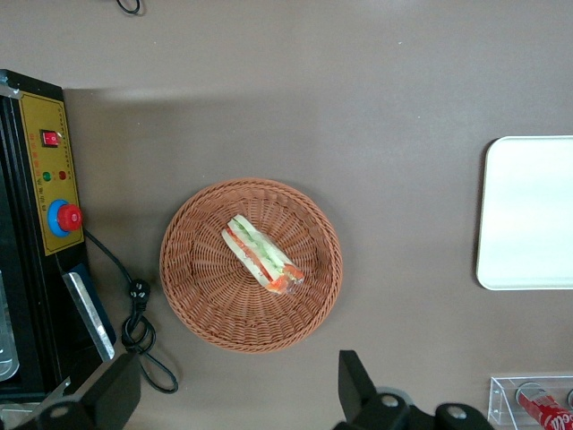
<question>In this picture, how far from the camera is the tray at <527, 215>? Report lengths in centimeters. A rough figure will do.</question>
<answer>59 cm.</answer>
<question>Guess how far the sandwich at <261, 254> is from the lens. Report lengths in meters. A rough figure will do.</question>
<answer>0.50 m.</answer>
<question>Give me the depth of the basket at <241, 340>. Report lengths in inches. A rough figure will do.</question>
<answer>23 in.</answer>
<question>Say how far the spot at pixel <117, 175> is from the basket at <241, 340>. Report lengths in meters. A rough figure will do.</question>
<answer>0.35 m.</answer>
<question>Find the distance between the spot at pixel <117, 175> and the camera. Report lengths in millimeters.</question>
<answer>585 mm.</answer>
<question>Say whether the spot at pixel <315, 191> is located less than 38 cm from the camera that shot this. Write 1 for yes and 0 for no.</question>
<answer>0</answer>
